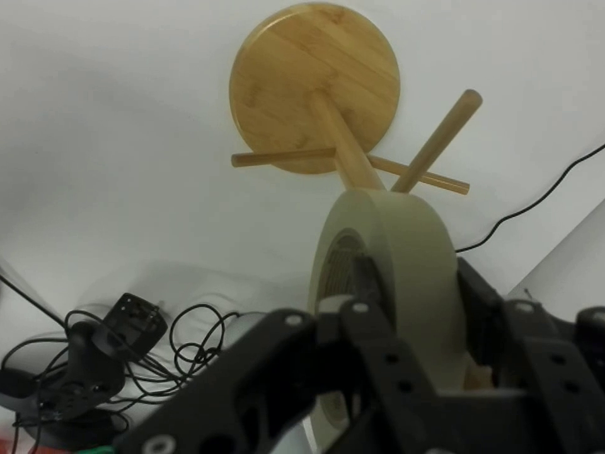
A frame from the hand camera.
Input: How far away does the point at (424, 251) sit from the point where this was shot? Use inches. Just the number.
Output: 6.3
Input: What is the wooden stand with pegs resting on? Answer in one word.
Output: Table
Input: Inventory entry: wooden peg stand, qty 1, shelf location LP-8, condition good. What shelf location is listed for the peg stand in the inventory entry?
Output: LP-8
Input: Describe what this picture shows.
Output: A black robotic gripper holds a roll of pale tape near a wooden stand with pegs on a white surface, with tangled black cables to the lower left.
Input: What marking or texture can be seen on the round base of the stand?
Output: It has a light brown wood grain with streaks running across it.
